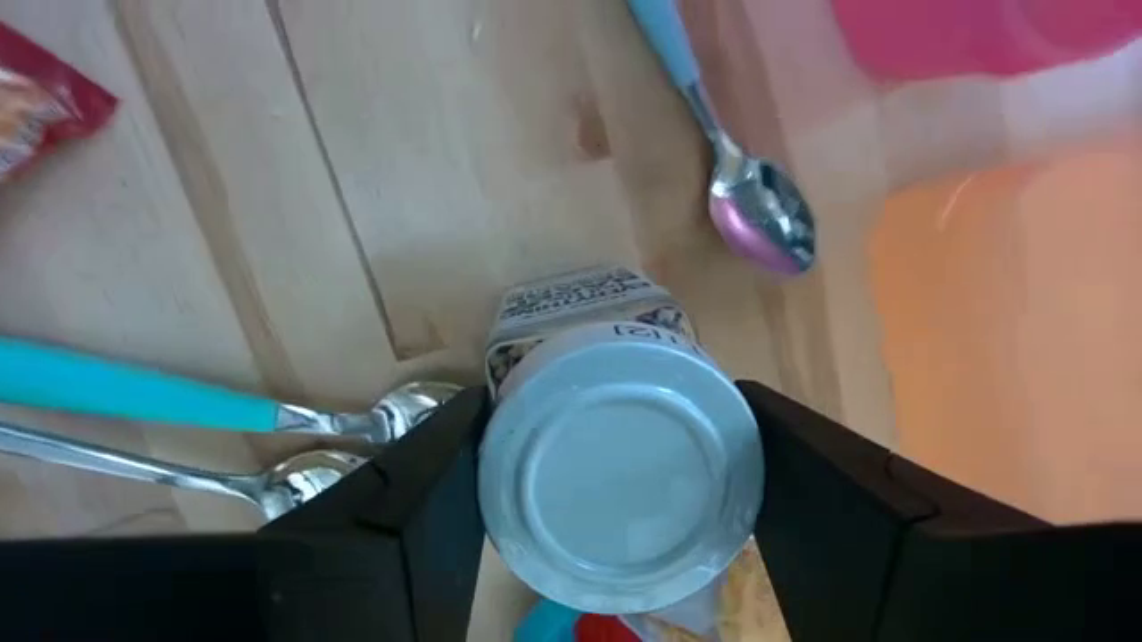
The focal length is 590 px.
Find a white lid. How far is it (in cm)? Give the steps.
Location: (620, 453)
Edges: (480, 468), (762, 468)
Span in pixels = 762 - 480 = 282 px
Actual span ~ 4.3 cm
Depth = focal length * actual span / span in pixels = 590 * 4.3 / 282 = 9.0 cm
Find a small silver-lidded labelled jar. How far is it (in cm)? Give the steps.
Location: (628, 295)
Edges: (488, 346), (670, 295)
Span in pixels = sqrt((670 - 488)**2 + (346 - 295)**2) = 189 px
Actual span ~ 4.0 cm
Depth = focal length * actual span / span in pixels = 590 * 4.0 / 189 = 12.5 cm
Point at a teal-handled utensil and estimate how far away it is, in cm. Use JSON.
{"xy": [54, 377], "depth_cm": 17.3}
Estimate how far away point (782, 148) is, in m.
0.191
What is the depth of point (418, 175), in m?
0.184
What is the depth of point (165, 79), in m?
0.173
